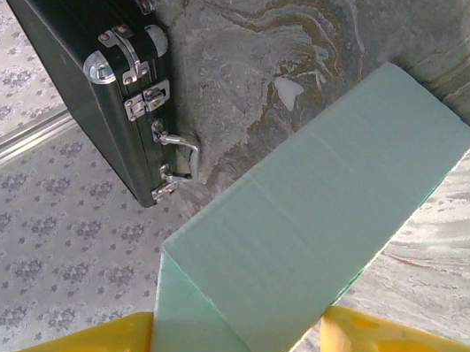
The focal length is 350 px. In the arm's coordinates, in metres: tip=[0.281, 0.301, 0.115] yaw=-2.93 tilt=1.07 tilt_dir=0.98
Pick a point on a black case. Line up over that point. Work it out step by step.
Black case: at (97, 37)
Spot straight below the gripper: (461, 140)
Offset right in the picture ≈ -0.208 m
Offset up in the picture ≈ -0.057 m, ignoring height (the point only appears above the landing spot because of the viewpoint)
Picture right, in the arm's axes = (cos(yaw), sin(yaw)) = (cos(-2.93), sin(-2.93)) = (-0.978, -0.210)
Picture up, in the arm's axes = (-sin(yaw), cos(yaw)) = (0.210, -0.978)
Move = offset right × picture right + offset up × picture up = -0.208 × (-0.978, -0.210) + (-0.057) × (0.210, -0.978) = (0.191, 0.099) m
Target = tip + move = (0.281, 0.301) + (0.191, 0.099) = (0.472, 0.400) m
Length of the move = √(0.191² + 0.099²) = 0.215 m
Lined up before the move (within 0.02 m)? 0.215 ≥ 0.02, so no
